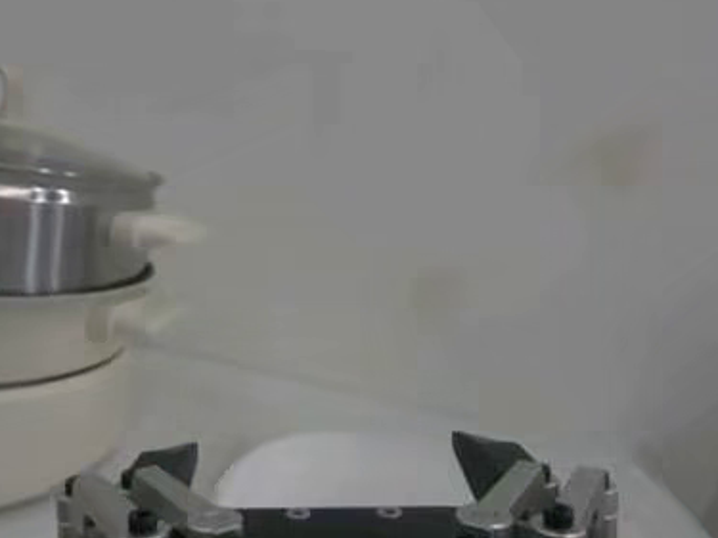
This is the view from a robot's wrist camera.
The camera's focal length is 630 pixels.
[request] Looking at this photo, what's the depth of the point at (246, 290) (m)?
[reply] Maybe 0.741 metres.
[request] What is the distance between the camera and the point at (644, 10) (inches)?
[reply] Looks like 27.1 inches.
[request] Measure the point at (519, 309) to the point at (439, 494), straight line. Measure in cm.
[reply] Roughly 27.4 centimetres in a straight line.
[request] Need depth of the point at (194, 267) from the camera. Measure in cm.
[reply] Its depth is about 74.0 centimetres.
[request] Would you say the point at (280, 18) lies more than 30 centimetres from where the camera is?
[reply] yes
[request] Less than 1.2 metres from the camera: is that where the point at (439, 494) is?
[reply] yes
